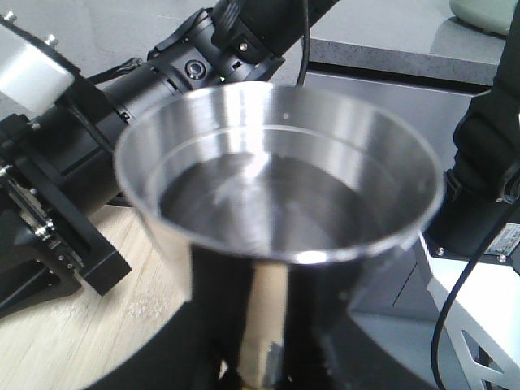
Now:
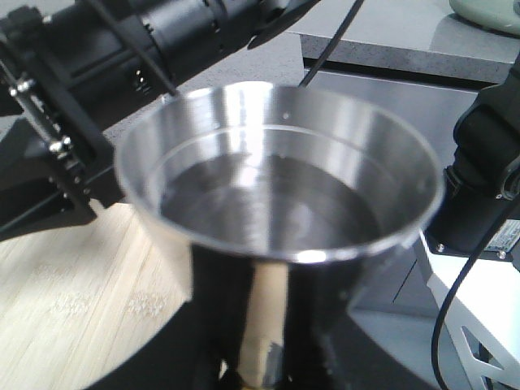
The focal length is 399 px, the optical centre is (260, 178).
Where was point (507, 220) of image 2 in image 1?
[507, 224]
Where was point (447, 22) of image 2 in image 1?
[447, 25]
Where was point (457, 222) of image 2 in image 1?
[457, 225]
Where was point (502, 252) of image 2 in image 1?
[502, 255]
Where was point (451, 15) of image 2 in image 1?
[451, 18]
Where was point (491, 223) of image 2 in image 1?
[492, 227]
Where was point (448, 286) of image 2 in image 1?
[448, 289]
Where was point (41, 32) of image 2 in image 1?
moved
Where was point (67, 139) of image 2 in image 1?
moved
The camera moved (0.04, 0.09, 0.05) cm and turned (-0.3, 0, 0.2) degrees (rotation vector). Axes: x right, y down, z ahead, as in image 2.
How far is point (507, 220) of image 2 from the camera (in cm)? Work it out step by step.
Match in image 1: (507, 224)
Lens distortion: small
Without the rotation = (507, 224) rotated by (0.3, 0, -0.2) degrees = (507, 221)
Disparity in y = 221 - 220 = 1 px, too small to triangulate
Depth ≈ 41.0 cm
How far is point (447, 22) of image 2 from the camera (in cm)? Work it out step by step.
Match in image 1: (447, 25)
Lens distortion: small
Without the rotation = (447, 25) rotated by (0.3, 0, -0.2) degrees = (447, 22)
Disparity in x = 447 - 447 = 0 px, too small to triangulate
Depth ≈ 88.6 cm
